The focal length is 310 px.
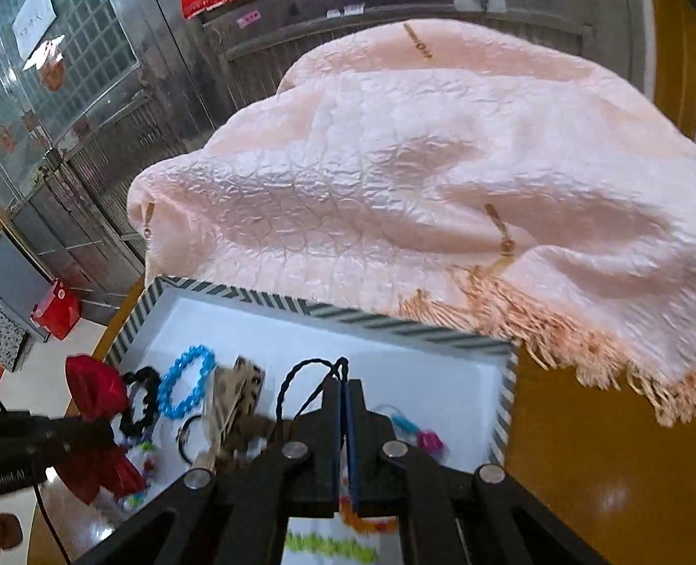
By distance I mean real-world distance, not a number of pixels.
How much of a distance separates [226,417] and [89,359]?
0.109 metres

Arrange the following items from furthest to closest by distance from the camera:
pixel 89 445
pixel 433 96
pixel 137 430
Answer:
pixel 433 96, pixel 137 430, pixel 89 445

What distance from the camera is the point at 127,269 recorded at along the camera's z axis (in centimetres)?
123.0

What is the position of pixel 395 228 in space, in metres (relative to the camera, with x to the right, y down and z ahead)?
(0.038, -0.043, 0.245)

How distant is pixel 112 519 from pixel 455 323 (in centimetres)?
31.6

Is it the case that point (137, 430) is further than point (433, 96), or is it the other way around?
point (433, 96)

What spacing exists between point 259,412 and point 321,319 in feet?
0.276

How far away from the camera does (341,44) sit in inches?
13.60

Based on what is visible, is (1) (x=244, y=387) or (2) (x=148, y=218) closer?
(1) (x=244, y=387)

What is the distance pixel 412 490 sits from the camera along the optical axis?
0.058 m

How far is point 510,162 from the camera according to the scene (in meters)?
0.199

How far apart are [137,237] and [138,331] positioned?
38.31 inches

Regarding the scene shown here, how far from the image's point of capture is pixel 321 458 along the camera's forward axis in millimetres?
75

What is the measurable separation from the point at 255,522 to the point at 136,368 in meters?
0.290

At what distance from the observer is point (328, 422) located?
0.300 ft

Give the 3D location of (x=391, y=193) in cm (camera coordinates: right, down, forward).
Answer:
(3.3, -6.6, 22.5)

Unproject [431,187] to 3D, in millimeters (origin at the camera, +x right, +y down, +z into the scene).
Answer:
(67, -77, 237)

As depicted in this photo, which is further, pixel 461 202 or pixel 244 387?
pixel 461 202

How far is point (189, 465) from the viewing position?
186 mm

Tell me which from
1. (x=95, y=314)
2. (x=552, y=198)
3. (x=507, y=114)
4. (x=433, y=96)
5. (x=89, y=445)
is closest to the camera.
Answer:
(x=89, y=445)

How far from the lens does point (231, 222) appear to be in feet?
0.996

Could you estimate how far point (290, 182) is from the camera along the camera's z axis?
0.234 meters
